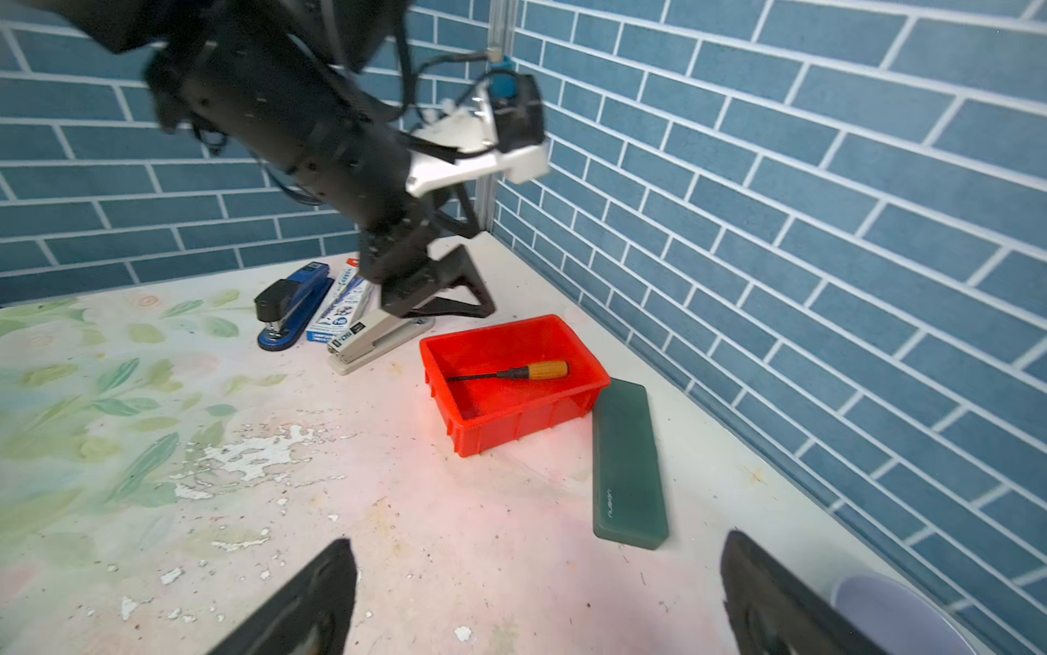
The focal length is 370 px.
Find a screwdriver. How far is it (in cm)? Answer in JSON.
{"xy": [543, 369], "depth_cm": 48.0}
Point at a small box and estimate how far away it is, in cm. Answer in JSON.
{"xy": [347, 298], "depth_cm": 53.1}
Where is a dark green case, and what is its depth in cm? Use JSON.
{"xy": [630, 522], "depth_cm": 36.3}
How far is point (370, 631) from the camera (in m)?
0.278
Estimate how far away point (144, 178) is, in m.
0.498
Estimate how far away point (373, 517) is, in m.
0.339
